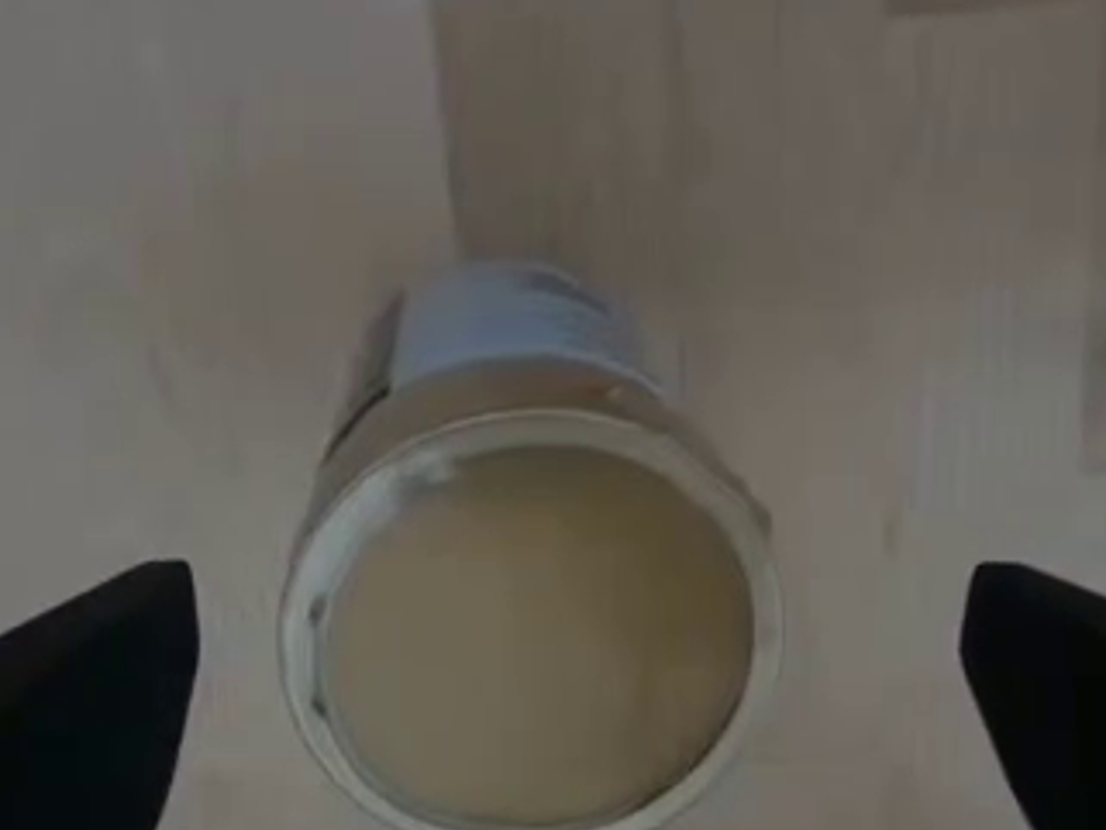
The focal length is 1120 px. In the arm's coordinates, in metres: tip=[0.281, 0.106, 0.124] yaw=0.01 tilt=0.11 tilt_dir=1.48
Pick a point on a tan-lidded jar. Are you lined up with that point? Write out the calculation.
Tan-lidded jar: at (532, 621)
Spot straight below the gripper: (571, 554)
Offset right in the picture ≈ -0.004 m
Offset up in the picture ≈ -0.009 m
Picture right, in the arm's axes = (cos(yaw), sin(yaw)) = (cos(0.01), sin(0.01)) = (1.000, 0.010)
Picture up, in the arm's axes = (-sin(yaw), cos(yaw)) = (-0.010, 1.000)
Move = offset right × picture right + offset up × picture up = -0.004 × (1.000, 0.010) + (-0.009) × (-0.010, 1.000) = (-0.004, -0.009) m
New position = tip + move = (0.281, 0.106) + (-0.004, -0.009) = (0.277, 0.097) m
Distance to move = √((-0.004)² + (-0.009)²) = 0.010 m
Lined up (within 0.02 m)? 0.010 < 0.02, so yes
